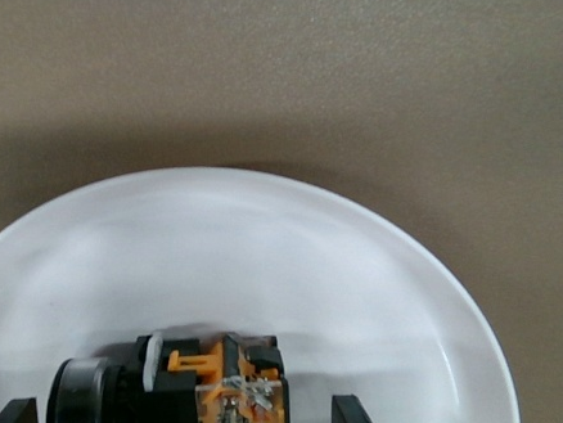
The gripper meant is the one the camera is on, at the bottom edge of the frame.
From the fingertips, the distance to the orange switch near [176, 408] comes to three centimetres.
